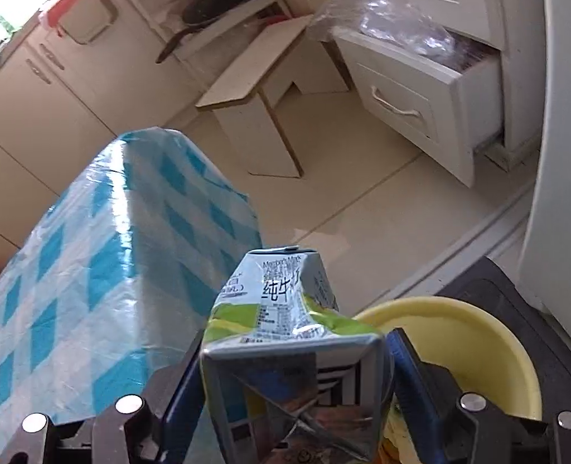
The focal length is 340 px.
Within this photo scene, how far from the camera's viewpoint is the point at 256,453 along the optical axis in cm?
7.7

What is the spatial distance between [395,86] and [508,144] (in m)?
0.218

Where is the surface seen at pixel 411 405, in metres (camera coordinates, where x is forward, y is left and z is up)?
(0.081, -0.034, -0.047)

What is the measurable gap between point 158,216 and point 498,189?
0.588 m

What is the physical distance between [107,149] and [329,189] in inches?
19.63

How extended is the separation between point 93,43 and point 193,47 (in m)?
0.401

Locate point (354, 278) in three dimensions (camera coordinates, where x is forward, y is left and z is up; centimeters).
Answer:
(61.5, -12.6, -8.4)

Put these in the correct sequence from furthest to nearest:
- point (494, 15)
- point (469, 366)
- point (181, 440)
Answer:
1. point (494, 15)
2. point (469, 366)
3. point (181, 440)

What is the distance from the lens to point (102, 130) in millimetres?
1127

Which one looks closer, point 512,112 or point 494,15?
point 494,15

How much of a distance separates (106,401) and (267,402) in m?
0.138

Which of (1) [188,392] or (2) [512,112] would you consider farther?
(2) [512,112]

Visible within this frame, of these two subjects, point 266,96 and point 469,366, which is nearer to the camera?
point 469,366

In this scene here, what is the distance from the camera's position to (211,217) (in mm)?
479

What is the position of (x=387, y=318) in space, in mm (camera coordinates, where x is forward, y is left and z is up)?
(304, -96, -80)

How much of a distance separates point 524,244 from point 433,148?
0.262 meters

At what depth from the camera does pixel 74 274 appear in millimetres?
256

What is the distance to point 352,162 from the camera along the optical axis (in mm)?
767

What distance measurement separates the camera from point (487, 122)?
445 millimetres

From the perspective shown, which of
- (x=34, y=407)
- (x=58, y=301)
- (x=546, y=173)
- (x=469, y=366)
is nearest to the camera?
(x=34, y=407)

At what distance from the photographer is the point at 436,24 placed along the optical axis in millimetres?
406

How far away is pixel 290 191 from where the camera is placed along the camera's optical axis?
0.811m

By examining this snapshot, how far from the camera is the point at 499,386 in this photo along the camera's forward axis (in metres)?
0.239
